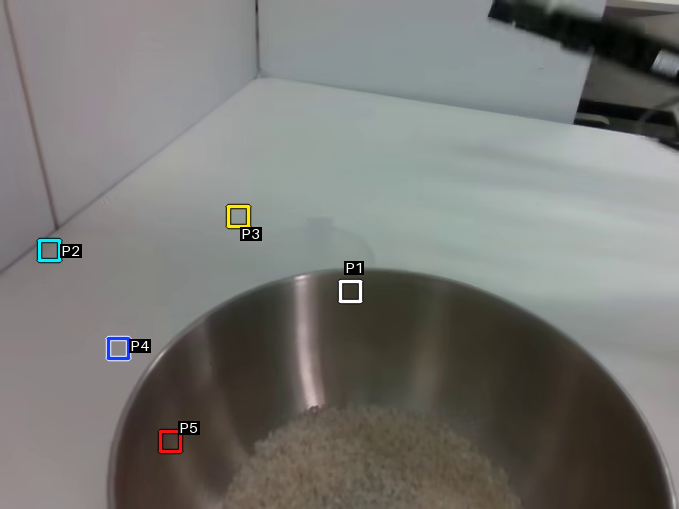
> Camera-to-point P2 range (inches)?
20.1 inches
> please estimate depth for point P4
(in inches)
16.7 inches
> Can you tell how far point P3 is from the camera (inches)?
22.1 inches
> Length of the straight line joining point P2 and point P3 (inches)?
6.0 inches
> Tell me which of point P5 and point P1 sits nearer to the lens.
Point P5
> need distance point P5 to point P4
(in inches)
5.5 inches
